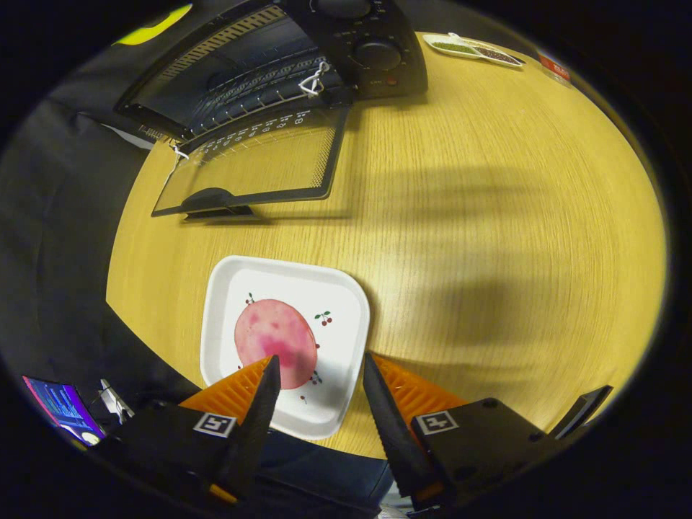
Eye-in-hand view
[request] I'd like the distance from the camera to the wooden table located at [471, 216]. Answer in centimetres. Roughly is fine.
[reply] 15 cm, roughly.
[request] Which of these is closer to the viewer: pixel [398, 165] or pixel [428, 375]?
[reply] The closer one is pixel [428, 375].
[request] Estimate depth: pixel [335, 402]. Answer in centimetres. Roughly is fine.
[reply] Depth: 15 cm.
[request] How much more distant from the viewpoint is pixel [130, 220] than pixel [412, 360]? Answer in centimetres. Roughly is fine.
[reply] Close to 23 cm.
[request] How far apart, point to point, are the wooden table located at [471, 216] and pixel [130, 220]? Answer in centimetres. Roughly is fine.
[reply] The distance is about 64 cm.
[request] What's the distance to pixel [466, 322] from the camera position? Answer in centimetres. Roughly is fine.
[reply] Around 14 cm.
